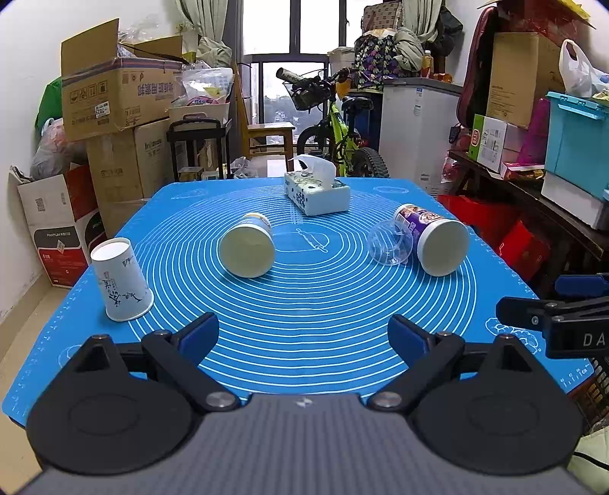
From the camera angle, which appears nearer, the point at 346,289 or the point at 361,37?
the point at 346,289

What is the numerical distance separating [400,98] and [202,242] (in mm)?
1575

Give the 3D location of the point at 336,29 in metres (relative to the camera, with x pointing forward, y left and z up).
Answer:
(2.381, -0.343, 2.375)

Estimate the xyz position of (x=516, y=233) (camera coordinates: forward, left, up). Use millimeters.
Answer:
(790, -736, 55)

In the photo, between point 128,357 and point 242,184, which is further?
point 242,184

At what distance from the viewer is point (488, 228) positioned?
101.7cm

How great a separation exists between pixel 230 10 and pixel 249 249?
7.530ft

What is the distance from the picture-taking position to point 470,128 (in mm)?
1134

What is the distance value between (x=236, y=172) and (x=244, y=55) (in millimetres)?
1246

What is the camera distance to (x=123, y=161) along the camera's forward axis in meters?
0.76

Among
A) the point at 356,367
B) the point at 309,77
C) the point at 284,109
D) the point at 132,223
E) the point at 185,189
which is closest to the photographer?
the point at 356,367

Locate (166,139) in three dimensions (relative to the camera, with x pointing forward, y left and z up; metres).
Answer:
(0.893, 0.505, 0.399)

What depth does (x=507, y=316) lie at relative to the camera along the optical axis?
5.62 inches

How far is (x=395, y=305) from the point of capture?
310mm

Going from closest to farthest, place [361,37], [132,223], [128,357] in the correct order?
[128,357], [132,223], [361,37]

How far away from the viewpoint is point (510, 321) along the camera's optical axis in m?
0.14

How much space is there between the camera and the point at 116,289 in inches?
9.99

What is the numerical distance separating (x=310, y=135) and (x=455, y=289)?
61.08 inches

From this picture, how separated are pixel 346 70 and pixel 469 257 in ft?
4.55

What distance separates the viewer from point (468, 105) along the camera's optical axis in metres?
1.05

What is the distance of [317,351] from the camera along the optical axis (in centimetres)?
25.6

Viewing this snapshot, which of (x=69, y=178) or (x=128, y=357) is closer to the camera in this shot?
(x=128, y=357)

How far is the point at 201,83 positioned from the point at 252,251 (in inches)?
31.11
